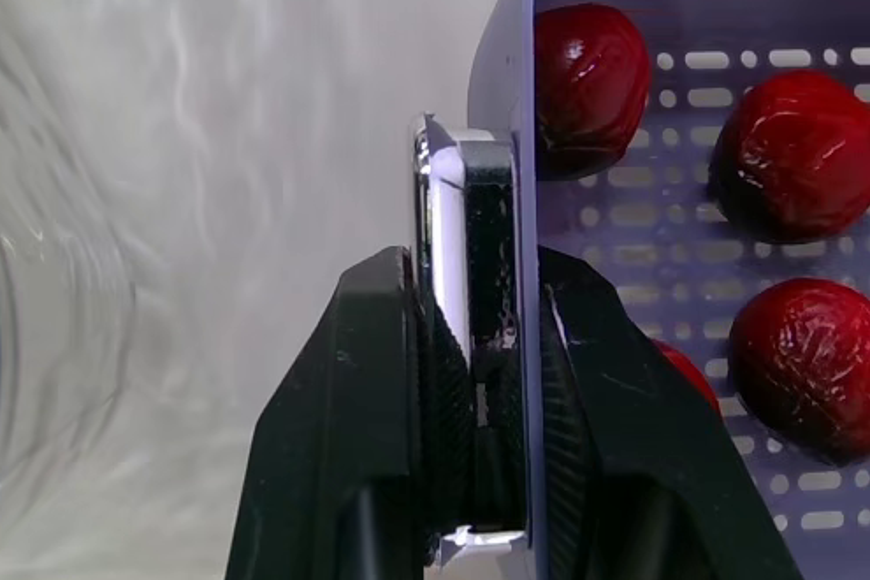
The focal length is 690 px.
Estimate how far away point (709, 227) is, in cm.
13.6
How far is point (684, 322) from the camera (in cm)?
13.5
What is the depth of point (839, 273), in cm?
13.7
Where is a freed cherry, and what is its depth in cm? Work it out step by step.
Location: (807, 155)
Edge pixels: (749, 230), (851, 94)
Size in pixels = sqrt((851 - 749)**2 + (230 - 94)**2) = 170 px
Physical size ~ 2.9 cm
Distance from the camera = focal length * physical size / size in pixels = 690 * 2.9 / 170 = 11.8 cm
